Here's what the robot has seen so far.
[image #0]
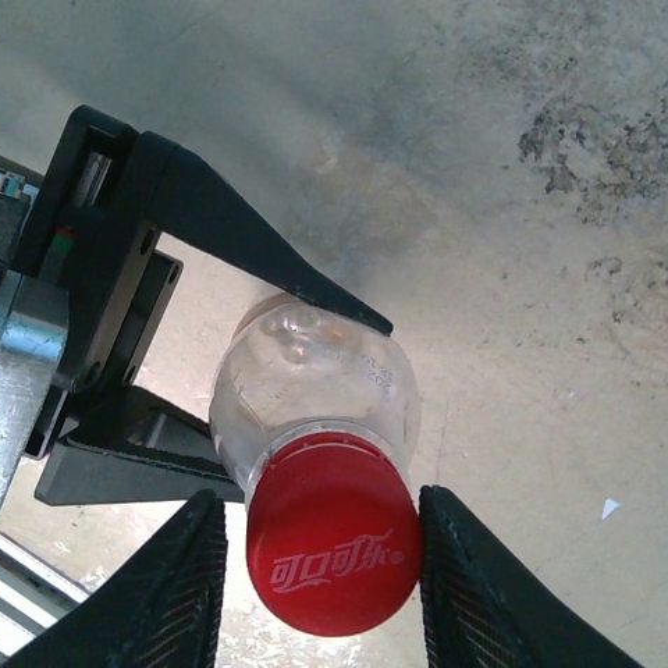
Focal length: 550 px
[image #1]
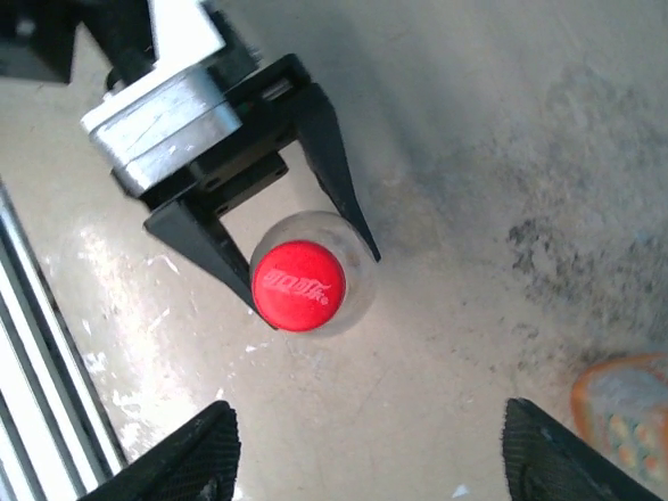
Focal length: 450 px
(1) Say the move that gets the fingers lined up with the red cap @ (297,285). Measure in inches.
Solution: 0.9 to the left, 0.1 up
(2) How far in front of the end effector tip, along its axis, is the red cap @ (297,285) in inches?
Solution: 2.2
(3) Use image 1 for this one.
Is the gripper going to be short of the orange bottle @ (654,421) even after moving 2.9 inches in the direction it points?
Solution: yes
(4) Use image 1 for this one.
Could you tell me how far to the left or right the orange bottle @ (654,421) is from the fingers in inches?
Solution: 7.0 to the right
